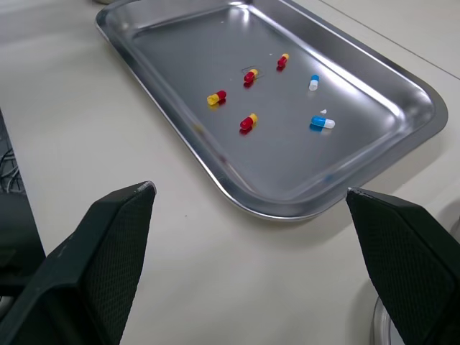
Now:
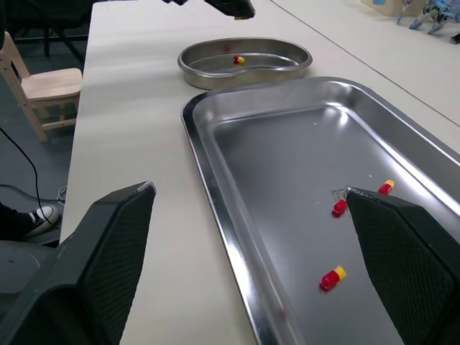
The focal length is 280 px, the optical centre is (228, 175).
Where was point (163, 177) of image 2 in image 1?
[96, 82]
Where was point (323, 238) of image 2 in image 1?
[239, 101]
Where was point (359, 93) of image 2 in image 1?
out of view
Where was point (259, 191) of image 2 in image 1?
[183, 79]
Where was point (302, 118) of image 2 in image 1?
[210, 19]
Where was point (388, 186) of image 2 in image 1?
[284, 58]
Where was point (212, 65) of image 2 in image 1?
out of view
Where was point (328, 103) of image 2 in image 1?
[230, 3]
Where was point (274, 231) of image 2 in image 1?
[200, 103]
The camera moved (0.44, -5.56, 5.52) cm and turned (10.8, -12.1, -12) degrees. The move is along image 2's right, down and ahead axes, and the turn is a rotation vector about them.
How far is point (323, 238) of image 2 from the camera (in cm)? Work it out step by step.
Same point in image 1: (239, 101)
Lens distortion: small
Without the rotation = (239, 101) rotated by (-10.8, 12.1, 12) degrees = (308, 164)
Disparity in y = 164 - 238 = -74 px
Pixels from centre = 164 - 175 = -11 px
Depth = (focal length · move down - pixels from centre · move ahead) / disparity = (280 · (-5.56) - (-11) · 5.52) / (-74) = (-1556.8 - (-60.72)) / (-74) = -1496.08 / (-74) = 20.2 cm
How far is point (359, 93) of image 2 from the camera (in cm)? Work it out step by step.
Same point in image 1: out of view, so can't triangulate
Depth ≈ 29.9 cm
